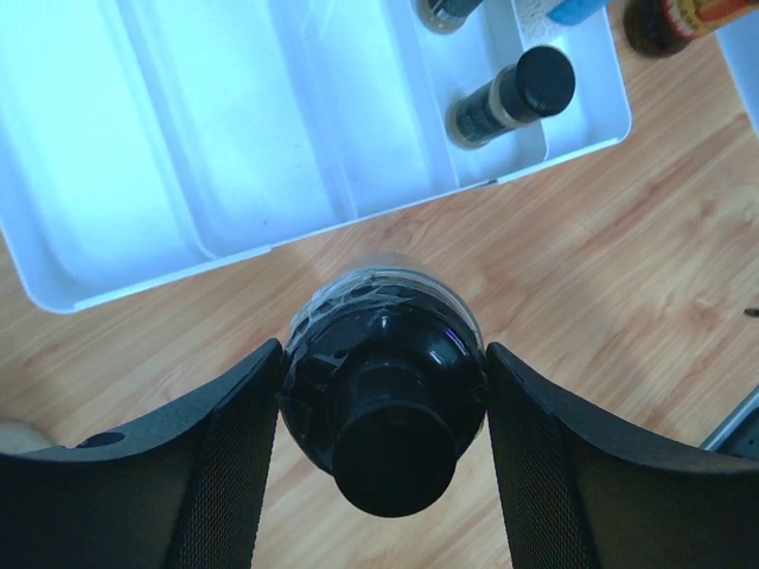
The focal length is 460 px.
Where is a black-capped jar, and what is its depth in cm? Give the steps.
Position in the image: (534, 89)
Opposite edges: (495, 78), (528, 123)
Apparent span = sqrt((528 - 495)**2 + (123 - 78)**2) = 56 px
True span ~ 3.6 cm
Distance = focal length * true span / apparent span = 460 * 3.6 / 56 = 29.6 cm
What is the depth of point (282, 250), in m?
0.338
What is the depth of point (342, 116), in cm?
34.0
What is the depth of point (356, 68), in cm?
34.0
